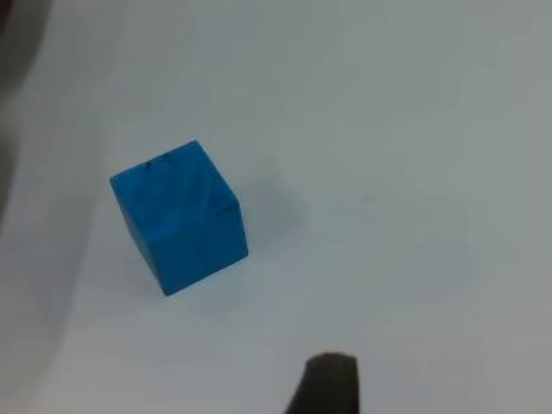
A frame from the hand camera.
Out of the spot at <167, 290> and the spot at <452, 20>, closest to the camera is the spot at <167, 290>.
Between the spot at <29, 284> and the spot at <452, 20>, the distance is 313 mm.
Straight-line distance, the spot at <167, 290> to the spot at <149, 406>: 61 mm.
The distance from the camera to the spot at <29, 284> comes out to 472 mm.
The spot at <498, 226> has a depth from the camera of 467 mm.
From the spot at <498, 226> to the spot at <422, 291> it is 60 mm.
The distance from the camera to the spot at <293, 234> comes out to 476 mm.
